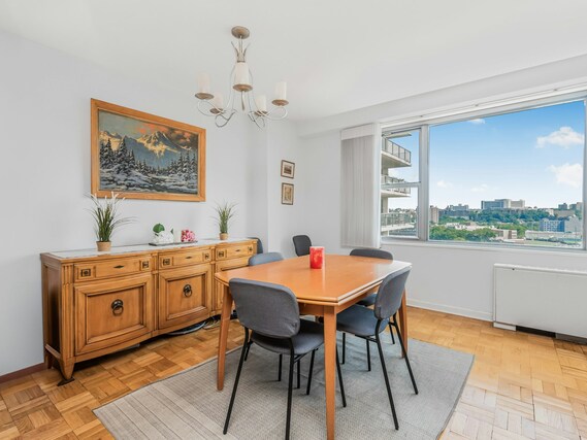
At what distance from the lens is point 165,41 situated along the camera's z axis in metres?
2.31

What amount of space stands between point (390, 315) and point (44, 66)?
327 cm

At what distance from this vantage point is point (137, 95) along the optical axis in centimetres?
293

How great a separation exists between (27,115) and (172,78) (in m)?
1.27

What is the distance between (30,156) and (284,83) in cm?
209

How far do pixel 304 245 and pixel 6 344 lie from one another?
3271 millimetres

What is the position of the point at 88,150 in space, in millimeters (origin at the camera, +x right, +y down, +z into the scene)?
(-1856, -624, 2573)

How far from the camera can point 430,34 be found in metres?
2.25

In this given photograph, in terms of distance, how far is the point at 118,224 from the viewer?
2.78m

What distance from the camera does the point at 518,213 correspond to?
338 centimetres

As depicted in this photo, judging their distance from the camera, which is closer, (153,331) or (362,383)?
(362,383)

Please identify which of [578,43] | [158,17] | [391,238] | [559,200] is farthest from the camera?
[391,238]

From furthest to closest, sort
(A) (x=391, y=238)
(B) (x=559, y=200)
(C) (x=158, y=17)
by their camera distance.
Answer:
(A) (x=391, y=238), (B) (x=559, y=200), (C) (x=158, y=17)

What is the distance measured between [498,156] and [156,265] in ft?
13.1

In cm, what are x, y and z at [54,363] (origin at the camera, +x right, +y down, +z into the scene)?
(-194, 116, 231)

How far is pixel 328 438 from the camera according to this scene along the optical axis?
4.94 ft

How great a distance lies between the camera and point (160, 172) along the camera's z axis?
10.1 feet

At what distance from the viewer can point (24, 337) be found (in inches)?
87.6

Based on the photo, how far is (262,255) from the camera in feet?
8.19

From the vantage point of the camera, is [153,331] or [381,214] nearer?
[153,331]

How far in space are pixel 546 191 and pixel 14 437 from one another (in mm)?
4868

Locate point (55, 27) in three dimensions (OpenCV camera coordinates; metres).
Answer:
(-1.76, -1.43, 2.10)

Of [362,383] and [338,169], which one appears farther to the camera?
[338,169]
